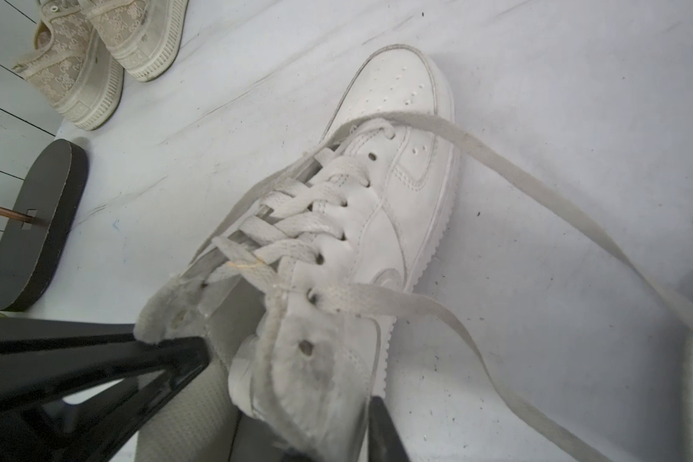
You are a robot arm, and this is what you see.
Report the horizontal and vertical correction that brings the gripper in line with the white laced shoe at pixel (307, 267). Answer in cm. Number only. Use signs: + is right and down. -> [-1.4, -4.2]
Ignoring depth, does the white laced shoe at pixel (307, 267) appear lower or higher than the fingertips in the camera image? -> higher
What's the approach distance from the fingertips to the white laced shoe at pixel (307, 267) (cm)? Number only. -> 1.8
